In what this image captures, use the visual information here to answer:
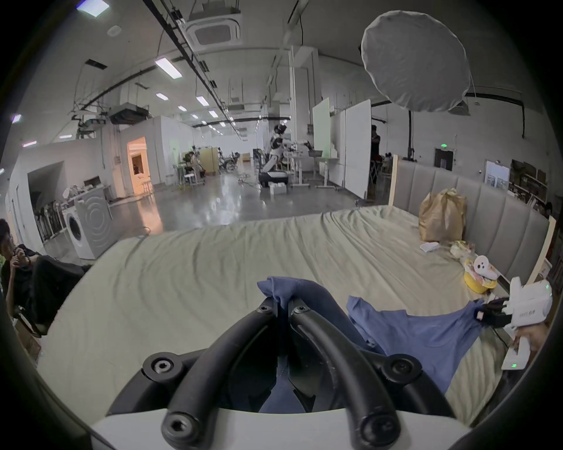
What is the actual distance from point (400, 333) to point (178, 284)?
0.644m

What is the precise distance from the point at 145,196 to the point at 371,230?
645.9 cm

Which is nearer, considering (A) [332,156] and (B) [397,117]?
(A) [332,156]

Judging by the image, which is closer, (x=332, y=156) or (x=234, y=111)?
(x=332, y=156)

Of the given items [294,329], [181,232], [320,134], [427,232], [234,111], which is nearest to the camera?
[294,329]

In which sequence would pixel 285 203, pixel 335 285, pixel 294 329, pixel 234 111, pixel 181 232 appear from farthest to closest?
pixel 234 111 → pixel 285 203 → pixel 181 232 → pixel 335 285 → pixel 294 329

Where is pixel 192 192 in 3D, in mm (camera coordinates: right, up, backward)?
(-2526, 955, -4238)

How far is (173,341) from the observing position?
28.2 centimetres

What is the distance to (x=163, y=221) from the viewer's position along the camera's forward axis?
2.473 meters

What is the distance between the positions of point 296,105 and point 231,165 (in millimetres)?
3478

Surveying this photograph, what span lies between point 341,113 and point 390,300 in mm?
3802

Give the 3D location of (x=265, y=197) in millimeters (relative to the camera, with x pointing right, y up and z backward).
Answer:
(-322, 575, -3294)

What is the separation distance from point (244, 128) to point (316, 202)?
17.481 ft

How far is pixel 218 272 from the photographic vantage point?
0.533 metres

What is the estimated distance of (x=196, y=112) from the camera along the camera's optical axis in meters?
5.589

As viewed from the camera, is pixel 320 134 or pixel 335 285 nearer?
pixel 335 285

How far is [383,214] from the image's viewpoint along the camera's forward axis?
93.9cm

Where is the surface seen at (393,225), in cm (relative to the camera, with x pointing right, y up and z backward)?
(61.4, 0.2, -79.1)

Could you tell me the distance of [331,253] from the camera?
0.613 m

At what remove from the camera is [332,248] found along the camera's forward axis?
642 millimetres

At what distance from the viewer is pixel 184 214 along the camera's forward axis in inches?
107.49

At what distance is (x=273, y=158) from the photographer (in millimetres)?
3749

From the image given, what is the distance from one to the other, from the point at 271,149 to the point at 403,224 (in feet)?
11.459
